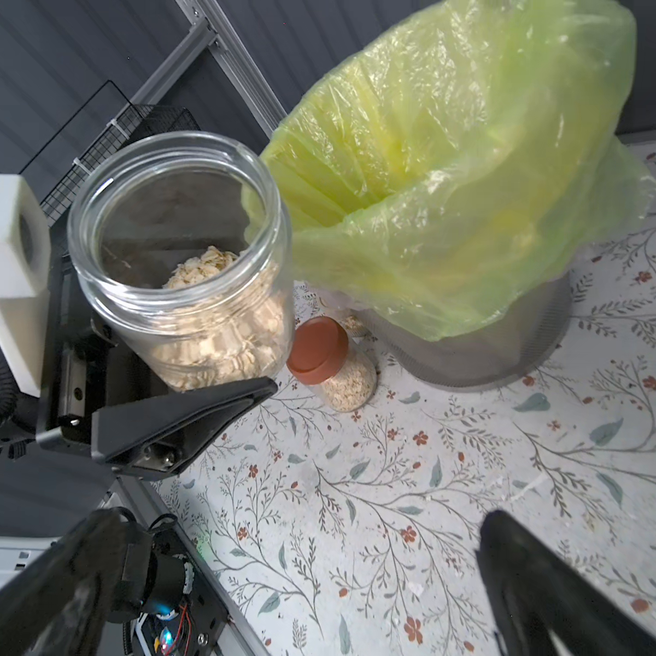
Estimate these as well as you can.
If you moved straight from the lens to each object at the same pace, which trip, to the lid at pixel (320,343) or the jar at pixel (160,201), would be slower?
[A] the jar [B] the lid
B
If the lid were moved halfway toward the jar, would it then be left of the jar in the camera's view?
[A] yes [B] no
B
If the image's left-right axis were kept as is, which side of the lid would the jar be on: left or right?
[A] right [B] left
B
